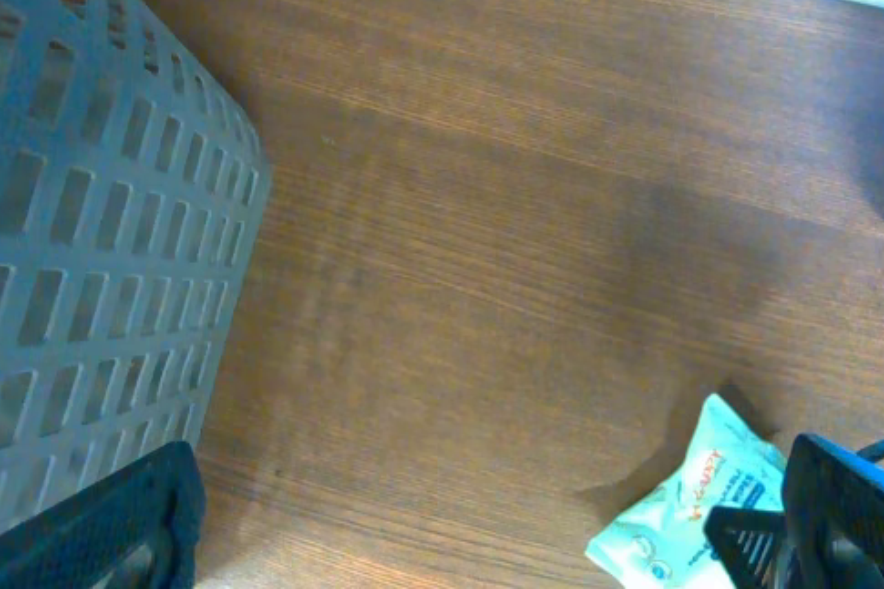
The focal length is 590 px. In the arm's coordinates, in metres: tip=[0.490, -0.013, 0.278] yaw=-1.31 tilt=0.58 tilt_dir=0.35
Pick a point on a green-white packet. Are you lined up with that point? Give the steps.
Green-white packet: pixel (651, 549)
Where the gripper would land: (520, 369)
Offset right in the picture ≈ 0.077 m
Offset up in the picture ≈ -0.101 m
Picture right, in the arm's axes = (cos(yaw), sin(yaw)) = (cos(-1.31), sin(-1.31)) = (0.258, -0.966)
Picture up, in the arm's axes = (-sin(yaw), cos(yaw)) = (0.966, 0.258)
Move = offset right × picture right + offset up × picture up = 0.077 × (0.258, -0.966) + (-0.101) × (0.966, 0.258) = (-0.078, -0.100) m
Goal = tip + move = (0.490, -0.013) + (-0.078, -0.100) = (0.412, -0.113) m
Distance to move = √((-0.078)² + (-0.100)²) = 0.127 m
Lined up (within 0.02 m)? 0.127 ≥ 0.02, so no
